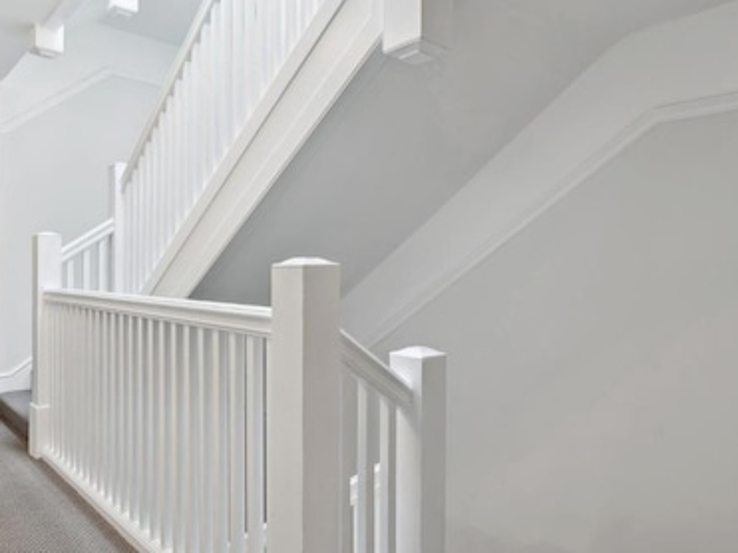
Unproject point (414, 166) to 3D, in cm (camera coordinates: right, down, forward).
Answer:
(18, -46, 238)

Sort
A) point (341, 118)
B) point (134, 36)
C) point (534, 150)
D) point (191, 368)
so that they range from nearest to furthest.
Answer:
point (191, 368) → point (341, 118) → point (534, 150) → point (134, 36)

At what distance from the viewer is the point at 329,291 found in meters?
1.23

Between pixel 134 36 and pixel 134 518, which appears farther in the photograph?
pixel 134 36

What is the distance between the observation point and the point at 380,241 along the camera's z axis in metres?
2.82

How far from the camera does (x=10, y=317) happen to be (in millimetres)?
3594

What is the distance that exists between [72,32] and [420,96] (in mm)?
3030

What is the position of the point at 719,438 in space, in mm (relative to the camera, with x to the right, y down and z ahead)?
(1146, 534, 2007)

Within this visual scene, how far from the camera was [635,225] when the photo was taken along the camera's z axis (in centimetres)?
218

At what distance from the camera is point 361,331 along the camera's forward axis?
312cm

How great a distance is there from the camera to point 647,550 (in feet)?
7.09

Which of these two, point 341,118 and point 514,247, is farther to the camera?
point 514,247

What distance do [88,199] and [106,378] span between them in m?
2.24

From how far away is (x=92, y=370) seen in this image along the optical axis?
2240 mm

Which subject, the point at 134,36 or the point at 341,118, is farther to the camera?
the point at 134,36

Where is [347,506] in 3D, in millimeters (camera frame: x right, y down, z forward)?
(-64, 604, 1506)

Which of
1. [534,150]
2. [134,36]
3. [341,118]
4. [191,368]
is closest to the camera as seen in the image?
[191,368]

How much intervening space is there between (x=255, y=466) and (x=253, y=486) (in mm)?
47

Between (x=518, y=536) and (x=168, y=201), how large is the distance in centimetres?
218

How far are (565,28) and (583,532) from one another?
189 cm

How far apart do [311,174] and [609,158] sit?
1137 mm

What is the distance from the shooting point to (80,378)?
7.74 ft

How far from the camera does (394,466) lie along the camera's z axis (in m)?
1.53
